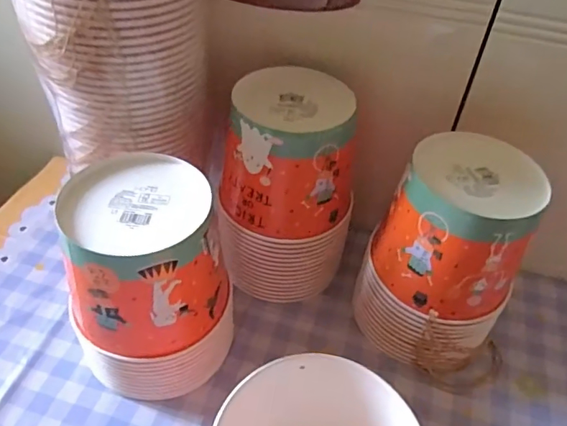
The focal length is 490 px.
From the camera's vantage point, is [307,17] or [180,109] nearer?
[180,109]

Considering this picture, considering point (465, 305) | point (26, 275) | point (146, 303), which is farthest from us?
point (26, 275)

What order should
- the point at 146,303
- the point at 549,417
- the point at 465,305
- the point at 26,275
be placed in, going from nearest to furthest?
the point at 146,303 → the point at 465,305 → the point at 549,417 → the point at 26,275

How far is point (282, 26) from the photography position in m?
0.659

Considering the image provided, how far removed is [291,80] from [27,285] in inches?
16.42

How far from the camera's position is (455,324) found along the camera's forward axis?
508 millimetres

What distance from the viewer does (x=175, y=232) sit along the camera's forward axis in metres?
0.414

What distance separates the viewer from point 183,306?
441 millimetres

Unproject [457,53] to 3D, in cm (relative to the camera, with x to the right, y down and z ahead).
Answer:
(24.9, -22.8, 70.5)

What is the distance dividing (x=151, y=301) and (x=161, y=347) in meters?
0.066

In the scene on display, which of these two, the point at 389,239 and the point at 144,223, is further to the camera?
the point at 389,239

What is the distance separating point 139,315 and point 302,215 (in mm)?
201

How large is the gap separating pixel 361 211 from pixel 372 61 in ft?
0.714

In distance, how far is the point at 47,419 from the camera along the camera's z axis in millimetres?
498

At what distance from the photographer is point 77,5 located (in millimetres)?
411

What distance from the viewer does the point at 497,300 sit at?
506 mm

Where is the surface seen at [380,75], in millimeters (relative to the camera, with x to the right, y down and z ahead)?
(139, -195, 702)

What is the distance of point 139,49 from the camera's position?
44.7 centimetres

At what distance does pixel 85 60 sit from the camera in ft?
1.459

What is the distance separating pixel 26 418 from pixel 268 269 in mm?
297

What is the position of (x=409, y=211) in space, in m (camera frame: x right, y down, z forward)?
(0.123, -0.002, 0.474)

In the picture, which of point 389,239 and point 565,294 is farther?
point 565,294

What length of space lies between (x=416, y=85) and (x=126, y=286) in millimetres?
491
